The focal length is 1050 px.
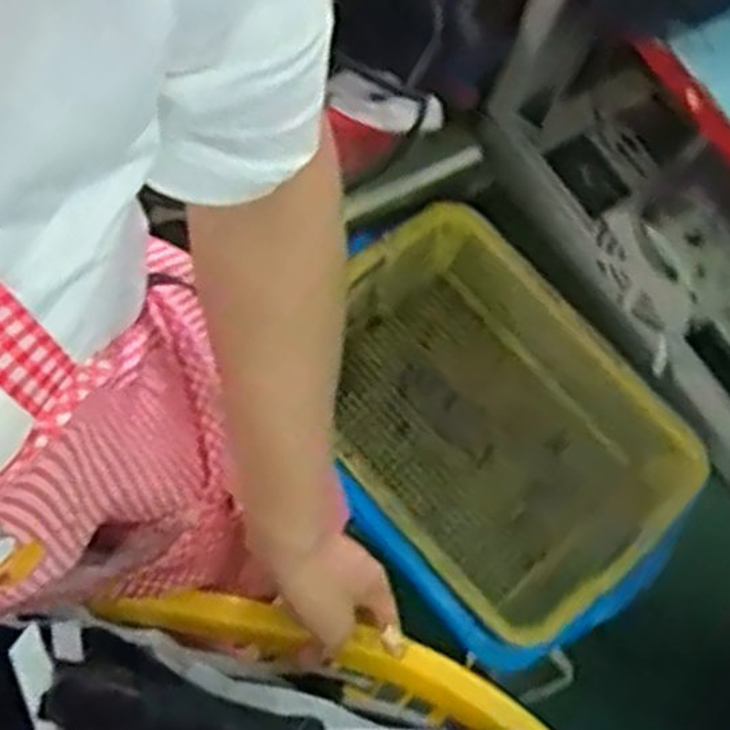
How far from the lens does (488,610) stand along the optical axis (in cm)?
123.6

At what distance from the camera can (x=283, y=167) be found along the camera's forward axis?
0.289m

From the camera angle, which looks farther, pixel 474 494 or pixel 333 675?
pixel 474 494

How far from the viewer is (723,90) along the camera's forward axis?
0.864 m

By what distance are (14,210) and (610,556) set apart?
3.960ft

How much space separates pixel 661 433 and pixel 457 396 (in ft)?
0.871

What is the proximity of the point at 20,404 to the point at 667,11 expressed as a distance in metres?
0.733

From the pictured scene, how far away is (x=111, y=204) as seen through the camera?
253mm

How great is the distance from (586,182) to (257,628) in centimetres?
116.6

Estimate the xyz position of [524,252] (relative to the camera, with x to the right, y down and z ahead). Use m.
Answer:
(0.213, -0.151, 1.411)

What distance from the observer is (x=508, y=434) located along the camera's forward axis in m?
1.415

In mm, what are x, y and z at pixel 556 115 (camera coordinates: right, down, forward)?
(297, -387, 1618)

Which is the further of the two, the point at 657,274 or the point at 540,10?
the point at 540,10

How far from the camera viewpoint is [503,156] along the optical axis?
1.416m

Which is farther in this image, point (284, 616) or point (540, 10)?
point (540, 10)

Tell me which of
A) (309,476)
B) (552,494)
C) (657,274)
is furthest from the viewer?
(552,494)

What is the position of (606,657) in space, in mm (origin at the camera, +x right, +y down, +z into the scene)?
(310, 376, 1404)

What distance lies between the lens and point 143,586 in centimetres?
60.0

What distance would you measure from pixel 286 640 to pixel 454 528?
765 millimetres

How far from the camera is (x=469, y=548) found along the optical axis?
1.355m

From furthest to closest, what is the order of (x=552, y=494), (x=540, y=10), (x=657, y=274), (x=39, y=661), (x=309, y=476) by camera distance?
1. (x=552, y=494)
2. (x=540, y=10)
3. (x=657, y=274)
4. (x=309, y=476)
5. (x=39, y=661)

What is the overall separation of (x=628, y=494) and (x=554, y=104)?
0.618m

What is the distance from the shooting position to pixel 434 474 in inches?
54.92
